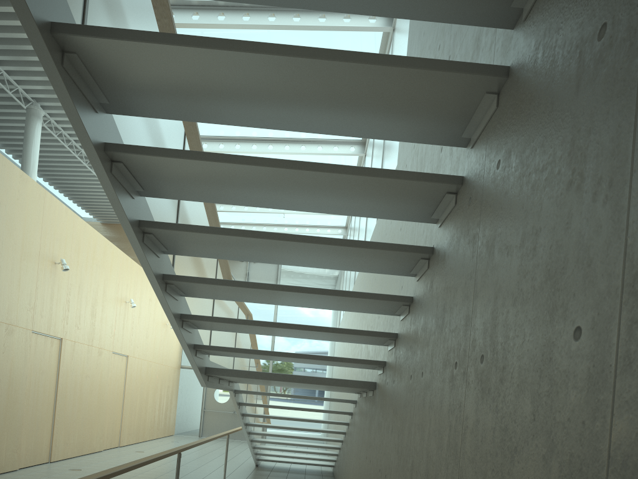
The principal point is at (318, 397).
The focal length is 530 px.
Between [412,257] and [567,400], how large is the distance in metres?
1.82

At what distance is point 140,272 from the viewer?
1205cm

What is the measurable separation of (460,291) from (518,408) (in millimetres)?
830

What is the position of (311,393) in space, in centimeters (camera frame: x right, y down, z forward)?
(-22, -15, 1650)

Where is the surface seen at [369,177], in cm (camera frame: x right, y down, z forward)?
(21, -93, 224)

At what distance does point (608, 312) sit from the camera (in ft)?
3.35

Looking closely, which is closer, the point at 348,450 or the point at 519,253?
the point at 519,253

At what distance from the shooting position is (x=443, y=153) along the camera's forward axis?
269cm

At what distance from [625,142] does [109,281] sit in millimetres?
10582

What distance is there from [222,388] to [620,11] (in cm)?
490

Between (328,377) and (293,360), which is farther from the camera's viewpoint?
(328,377)

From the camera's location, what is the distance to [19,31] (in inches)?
239

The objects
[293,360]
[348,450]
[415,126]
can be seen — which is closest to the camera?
[415,126]

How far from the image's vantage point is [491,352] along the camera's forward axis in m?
1.68

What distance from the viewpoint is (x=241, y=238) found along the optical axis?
2.73m

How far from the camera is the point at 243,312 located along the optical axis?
20.5ft

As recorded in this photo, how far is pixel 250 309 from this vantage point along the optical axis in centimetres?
1650

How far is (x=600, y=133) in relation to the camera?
111 centimetres

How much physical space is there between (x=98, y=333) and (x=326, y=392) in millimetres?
7912

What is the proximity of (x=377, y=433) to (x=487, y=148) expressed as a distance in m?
2.67

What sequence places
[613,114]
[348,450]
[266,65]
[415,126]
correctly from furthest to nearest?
[348,450] → [415,126] → [266,65] → [613,114]

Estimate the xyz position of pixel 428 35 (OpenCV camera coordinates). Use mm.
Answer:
(722, -2380, 3475)

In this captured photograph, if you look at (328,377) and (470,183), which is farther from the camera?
(328,377)
